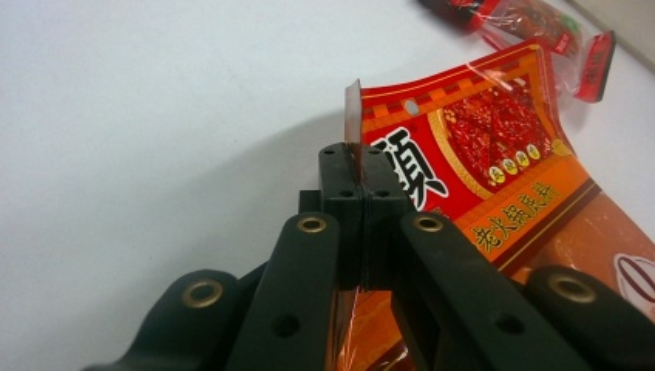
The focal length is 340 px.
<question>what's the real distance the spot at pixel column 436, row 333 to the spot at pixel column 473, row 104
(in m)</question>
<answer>around 0.129 m</answer>
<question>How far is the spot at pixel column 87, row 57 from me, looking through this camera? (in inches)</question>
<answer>around 5.1 in</answer>
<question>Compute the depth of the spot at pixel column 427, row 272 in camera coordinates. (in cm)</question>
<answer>around 6.3 cm</answer>
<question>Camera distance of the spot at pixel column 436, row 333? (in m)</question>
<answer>around 0.067 m</answer>
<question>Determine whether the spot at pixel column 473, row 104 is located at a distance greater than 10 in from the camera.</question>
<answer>no</answer>
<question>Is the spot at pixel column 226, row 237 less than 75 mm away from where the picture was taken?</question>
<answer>no</answer>
